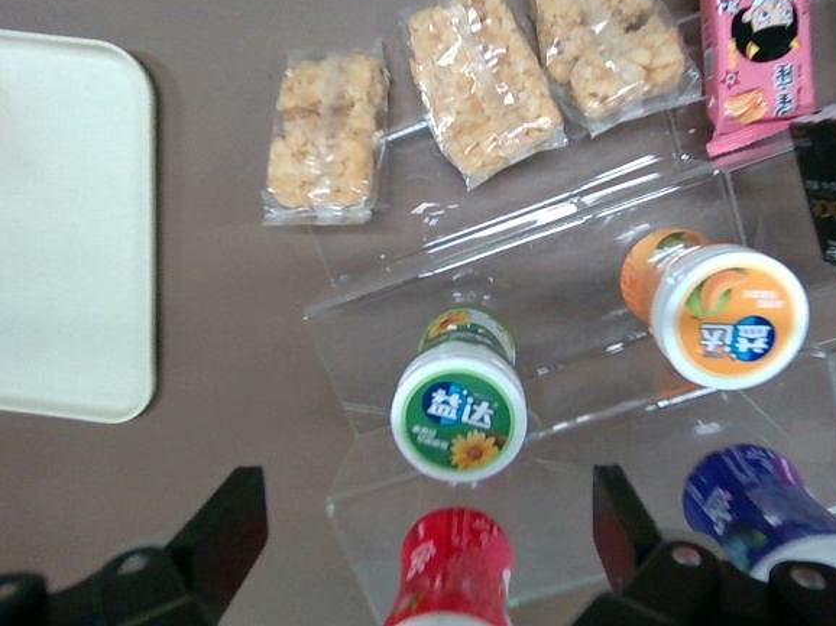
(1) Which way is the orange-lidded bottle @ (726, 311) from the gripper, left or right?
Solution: Right
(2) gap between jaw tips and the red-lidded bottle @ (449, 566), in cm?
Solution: About 8.5 cm
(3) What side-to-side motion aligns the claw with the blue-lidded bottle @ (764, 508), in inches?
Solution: 4.6 in to the right
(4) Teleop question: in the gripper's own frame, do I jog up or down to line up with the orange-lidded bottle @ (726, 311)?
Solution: Up
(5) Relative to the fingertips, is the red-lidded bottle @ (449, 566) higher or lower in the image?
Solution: Lower
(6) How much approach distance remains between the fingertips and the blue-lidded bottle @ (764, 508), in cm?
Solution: About 4.1 cm
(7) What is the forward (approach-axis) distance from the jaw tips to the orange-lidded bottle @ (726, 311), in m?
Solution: About 0.057 m
